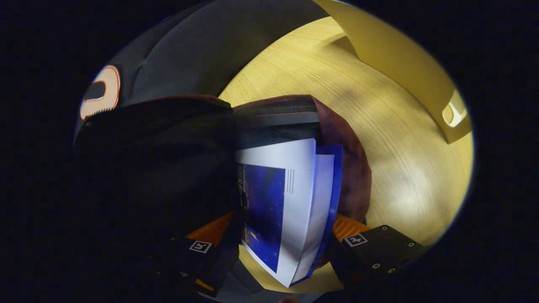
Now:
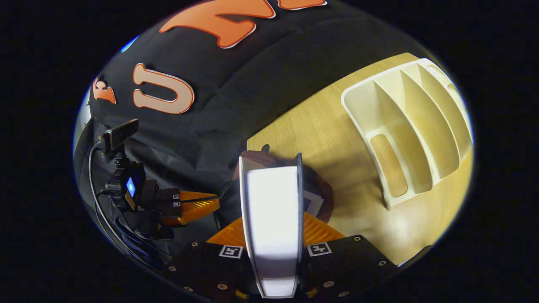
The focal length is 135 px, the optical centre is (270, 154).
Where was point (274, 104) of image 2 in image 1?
[216, 58]
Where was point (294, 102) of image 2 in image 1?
[242, 54]
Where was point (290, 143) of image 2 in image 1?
[250, 99]
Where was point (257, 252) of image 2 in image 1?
moved
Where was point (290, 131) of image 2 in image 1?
[246, 86]
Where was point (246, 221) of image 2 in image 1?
moved
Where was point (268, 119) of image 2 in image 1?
[214, 84]
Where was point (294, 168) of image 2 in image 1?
moved
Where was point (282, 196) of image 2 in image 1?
moved
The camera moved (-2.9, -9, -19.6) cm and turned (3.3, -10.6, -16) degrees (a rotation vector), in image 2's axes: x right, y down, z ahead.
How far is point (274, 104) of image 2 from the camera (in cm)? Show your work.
Match in image 1: (216, 58)
Lens distortion: too large to triangulate
Estimated depth ~ 49.4 cm
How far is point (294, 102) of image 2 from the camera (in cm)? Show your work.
Match in image 1: (242, 54)
Lens distortion: too large to triangulate
Estimated depth ~ 50.8 cm
